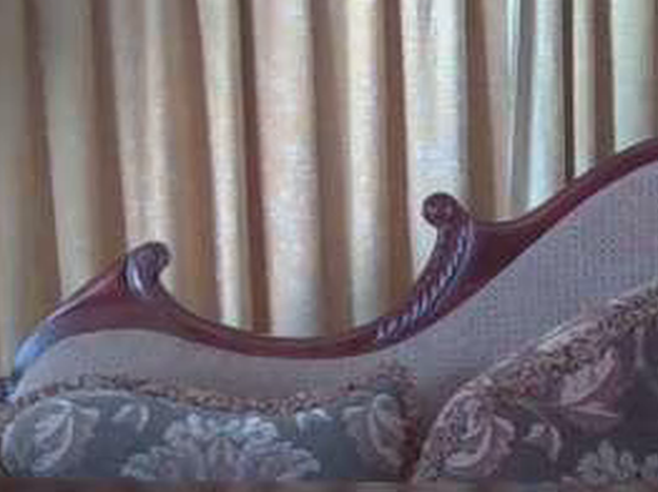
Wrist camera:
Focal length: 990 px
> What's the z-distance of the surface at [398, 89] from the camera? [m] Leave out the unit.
2.340
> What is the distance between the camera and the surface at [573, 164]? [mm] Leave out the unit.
2284
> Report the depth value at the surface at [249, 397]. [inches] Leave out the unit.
68.7
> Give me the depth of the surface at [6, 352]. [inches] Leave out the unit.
101.3
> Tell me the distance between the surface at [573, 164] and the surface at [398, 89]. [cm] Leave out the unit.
44.8
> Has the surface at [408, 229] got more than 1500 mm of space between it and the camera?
yes
